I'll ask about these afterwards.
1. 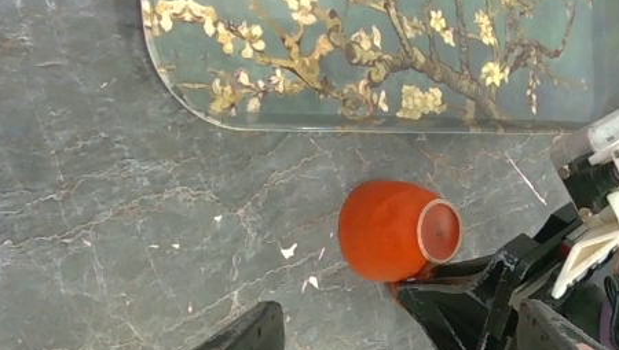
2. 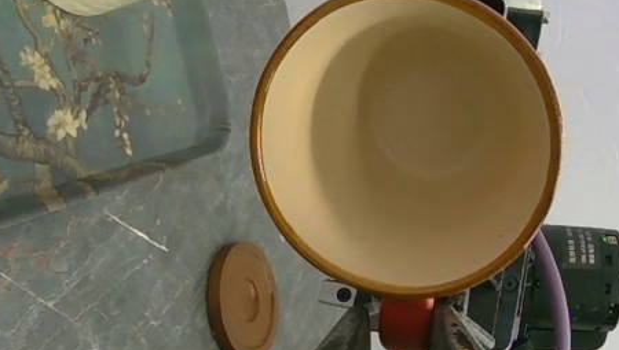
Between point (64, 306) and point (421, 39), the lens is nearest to point (421, 39).
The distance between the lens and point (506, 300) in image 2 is 21.2 centimeters.
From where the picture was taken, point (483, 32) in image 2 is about 11.7 centimeters away.
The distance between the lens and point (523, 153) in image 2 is 11.7 centimeters.
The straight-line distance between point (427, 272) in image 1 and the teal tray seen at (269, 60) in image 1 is 15.1 centimeters.
